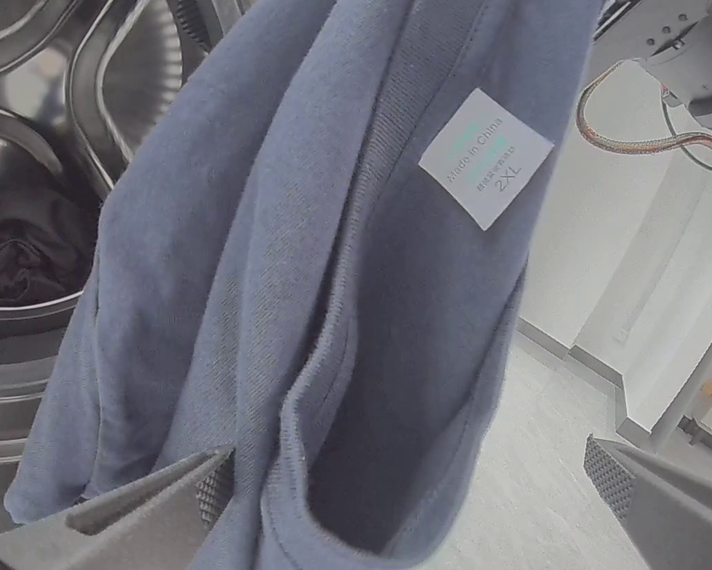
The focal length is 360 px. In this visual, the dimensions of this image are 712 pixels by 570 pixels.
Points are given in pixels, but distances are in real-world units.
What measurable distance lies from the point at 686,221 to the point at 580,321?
985 mm

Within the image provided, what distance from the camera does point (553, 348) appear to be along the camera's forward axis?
7.035 ft

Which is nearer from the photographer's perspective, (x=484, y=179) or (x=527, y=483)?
(x=484, y=179)

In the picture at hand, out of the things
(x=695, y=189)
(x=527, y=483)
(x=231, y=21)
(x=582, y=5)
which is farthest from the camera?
(x=695, y=189)

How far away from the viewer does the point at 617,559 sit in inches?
23.07

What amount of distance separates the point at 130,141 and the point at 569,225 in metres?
2.369

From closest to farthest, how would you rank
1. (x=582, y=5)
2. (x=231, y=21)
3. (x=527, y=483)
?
(x=582, y=5) → (x=231, y=21) → (x=527, y=483)

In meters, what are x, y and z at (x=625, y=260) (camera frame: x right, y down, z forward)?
(1.763, -0.146, 1.957)

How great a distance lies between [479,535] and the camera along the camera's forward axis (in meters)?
0.600

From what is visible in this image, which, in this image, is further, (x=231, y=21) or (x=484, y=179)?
(x=231, y=21)

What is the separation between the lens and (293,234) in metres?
0.084

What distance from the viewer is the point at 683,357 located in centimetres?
118.9

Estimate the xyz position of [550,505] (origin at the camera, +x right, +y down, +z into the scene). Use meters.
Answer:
(0.466, 0.563, 0.735)

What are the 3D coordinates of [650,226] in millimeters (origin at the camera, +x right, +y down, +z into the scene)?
(1895, -366, 1842)

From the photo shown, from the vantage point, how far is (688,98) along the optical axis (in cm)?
9.4

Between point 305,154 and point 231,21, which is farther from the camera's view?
point 231,21

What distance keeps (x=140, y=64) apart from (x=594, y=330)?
265.3cm

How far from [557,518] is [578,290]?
1.780 meters

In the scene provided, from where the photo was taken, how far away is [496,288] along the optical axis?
0.287 ft

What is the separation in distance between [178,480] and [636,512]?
0.352 ft

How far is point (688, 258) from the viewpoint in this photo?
5.516 ft

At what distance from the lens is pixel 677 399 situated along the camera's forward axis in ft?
3.936

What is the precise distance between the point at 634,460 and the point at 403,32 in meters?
0.125
